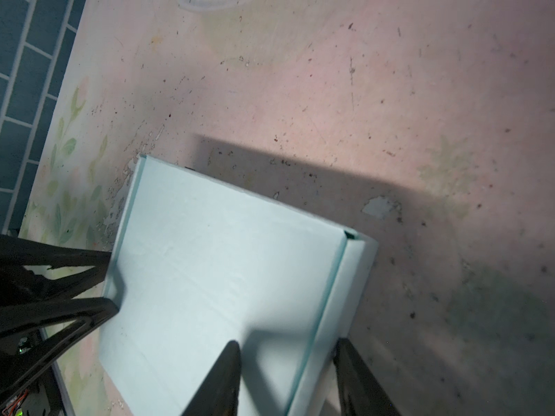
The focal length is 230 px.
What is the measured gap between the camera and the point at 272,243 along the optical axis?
9.6 centimetres

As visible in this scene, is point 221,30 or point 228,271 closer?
point 228,271

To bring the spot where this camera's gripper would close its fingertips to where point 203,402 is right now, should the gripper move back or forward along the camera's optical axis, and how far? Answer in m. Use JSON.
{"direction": "back", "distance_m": 0.029}

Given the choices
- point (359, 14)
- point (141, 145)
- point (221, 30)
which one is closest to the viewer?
point (359, 14)

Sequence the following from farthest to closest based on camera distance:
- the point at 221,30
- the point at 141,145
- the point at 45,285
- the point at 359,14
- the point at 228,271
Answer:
the point at 141,145 > the point at 221,30 > the point at 45,285 > the point at 359,14 > the point at 228,271

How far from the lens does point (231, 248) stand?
0.11 meters

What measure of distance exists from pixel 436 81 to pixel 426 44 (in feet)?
0.06

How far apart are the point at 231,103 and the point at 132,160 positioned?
14.3 centimetres

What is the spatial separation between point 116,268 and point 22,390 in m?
0.07

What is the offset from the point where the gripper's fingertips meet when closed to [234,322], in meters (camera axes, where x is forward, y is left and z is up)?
(0.009, 0.021, 0.008)

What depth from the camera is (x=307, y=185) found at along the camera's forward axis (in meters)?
0.14

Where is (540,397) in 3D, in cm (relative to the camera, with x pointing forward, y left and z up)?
(7.6, -9.2, -6.2)

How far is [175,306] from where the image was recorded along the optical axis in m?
0.12

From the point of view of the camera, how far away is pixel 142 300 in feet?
0.46

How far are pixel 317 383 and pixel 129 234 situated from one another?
0.467 ft

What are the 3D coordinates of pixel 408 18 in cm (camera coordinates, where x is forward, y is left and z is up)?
(12.3, -6.7, 9.1)

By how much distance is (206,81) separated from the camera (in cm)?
20.7

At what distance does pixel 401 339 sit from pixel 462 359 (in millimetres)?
22

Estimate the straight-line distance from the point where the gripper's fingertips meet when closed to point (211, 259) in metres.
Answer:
0.05

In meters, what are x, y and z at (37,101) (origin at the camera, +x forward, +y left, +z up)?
(0.468, 0.451, 0.187)

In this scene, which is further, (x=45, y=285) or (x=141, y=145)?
(x=141, y=145)

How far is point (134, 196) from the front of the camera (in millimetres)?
161

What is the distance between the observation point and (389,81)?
12.2 centimetres

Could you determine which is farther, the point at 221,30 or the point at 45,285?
the point at 221,30

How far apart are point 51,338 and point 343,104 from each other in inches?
8.51

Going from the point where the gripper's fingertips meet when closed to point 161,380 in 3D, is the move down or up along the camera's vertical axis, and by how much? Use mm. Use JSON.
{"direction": "down", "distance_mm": 31}

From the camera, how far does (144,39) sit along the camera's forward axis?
284 millimetres
